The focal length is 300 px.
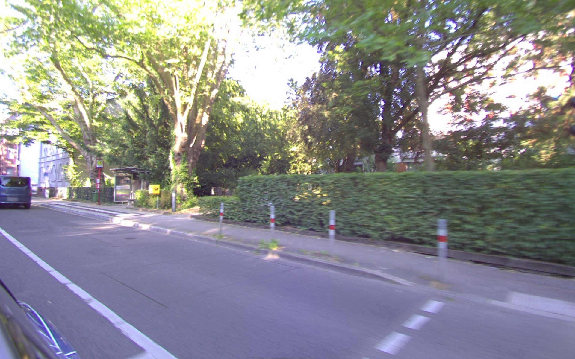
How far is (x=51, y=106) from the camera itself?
25603 millimetres

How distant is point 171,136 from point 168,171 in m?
2.59

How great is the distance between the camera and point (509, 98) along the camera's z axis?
29.1 feet

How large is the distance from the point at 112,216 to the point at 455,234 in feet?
44.9

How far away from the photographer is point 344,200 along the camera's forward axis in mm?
8052

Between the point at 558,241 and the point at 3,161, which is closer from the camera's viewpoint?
the point at 558,241

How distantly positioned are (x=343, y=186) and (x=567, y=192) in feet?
14.1

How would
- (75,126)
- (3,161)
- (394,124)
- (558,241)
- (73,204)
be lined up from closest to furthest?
(558,241)
(394,124)
(73,204)
(75,126)
(3,161)

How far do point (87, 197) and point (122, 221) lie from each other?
13.4m

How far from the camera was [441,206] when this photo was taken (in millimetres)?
6388

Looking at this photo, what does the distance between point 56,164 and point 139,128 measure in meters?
26.5

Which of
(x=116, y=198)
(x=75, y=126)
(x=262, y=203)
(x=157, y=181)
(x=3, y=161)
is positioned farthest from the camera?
(x=3, y=161)

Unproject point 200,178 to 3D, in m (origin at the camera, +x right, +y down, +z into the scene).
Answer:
(-5.28, 0.00, 19.02)

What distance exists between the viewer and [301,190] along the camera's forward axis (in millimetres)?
8889

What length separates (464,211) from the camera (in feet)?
21.2

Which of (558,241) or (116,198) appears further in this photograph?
(116,198)

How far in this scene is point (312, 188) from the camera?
8.66 metres

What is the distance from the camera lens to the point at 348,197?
812cm

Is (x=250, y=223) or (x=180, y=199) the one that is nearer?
(x=250, y=223)

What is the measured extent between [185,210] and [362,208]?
35.3 feet

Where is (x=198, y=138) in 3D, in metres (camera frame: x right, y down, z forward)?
(-4.86, -2.26, 17.09)

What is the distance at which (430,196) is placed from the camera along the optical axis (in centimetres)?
658

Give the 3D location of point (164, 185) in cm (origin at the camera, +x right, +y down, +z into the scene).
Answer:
(-709, 38, 1793)
